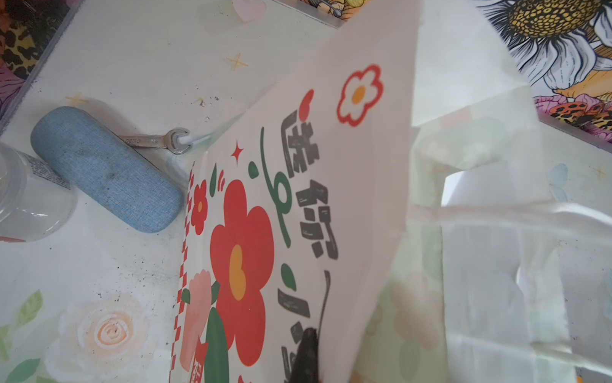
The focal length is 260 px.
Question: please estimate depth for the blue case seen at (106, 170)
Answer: 28.0 cm

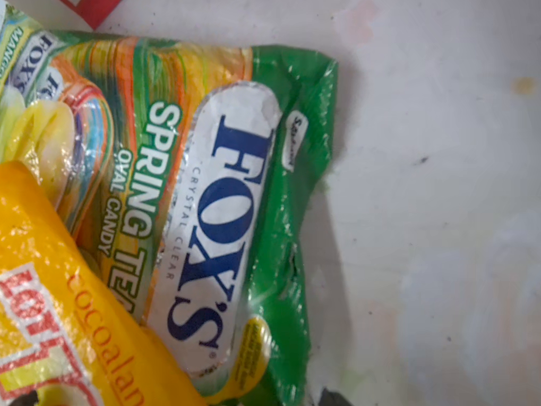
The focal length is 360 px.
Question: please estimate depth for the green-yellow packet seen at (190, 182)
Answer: 12.1 cm

